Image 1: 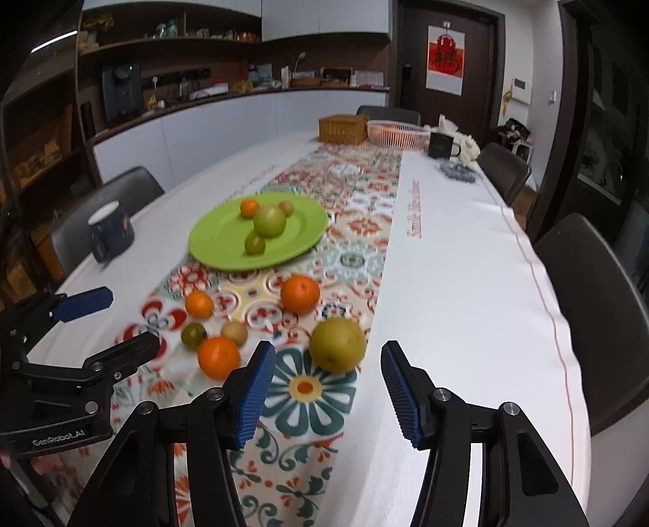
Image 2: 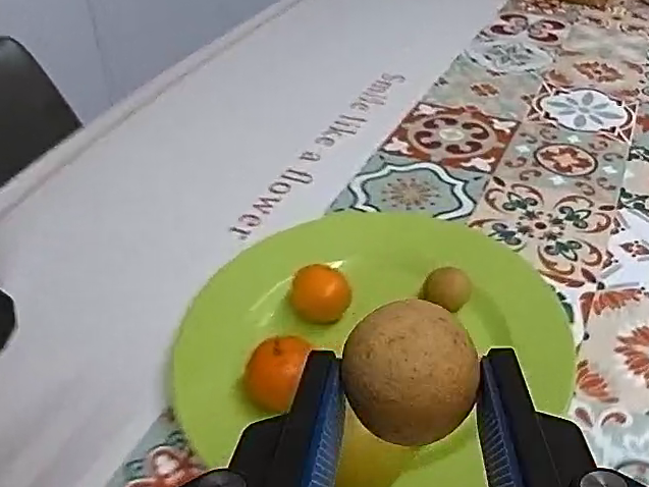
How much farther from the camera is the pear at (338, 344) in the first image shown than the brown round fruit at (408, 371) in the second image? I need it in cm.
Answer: 8.1 centimetres
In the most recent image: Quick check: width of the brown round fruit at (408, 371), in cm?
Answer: 2.5 centimetres
